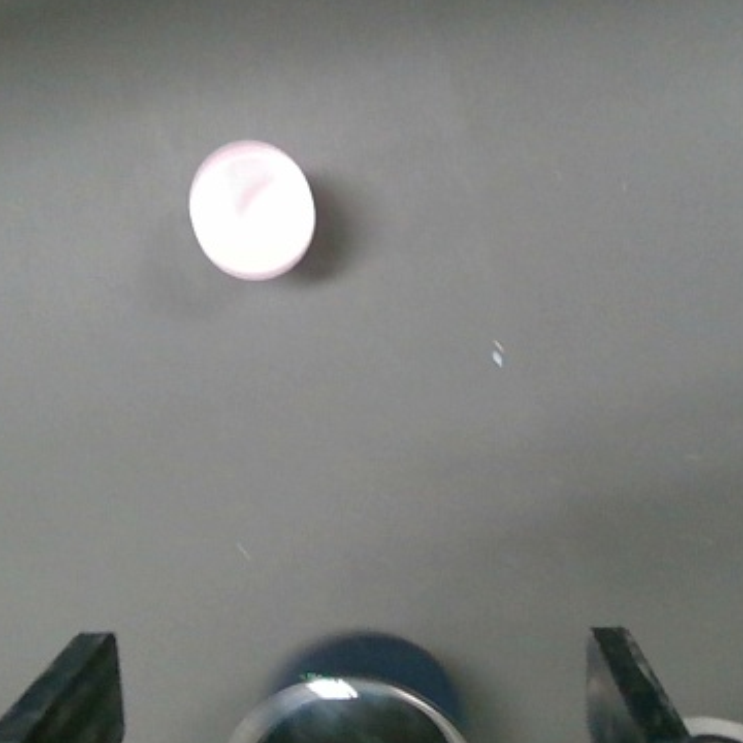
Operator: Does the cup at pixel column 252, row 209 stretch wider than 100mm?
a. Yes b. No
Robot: b
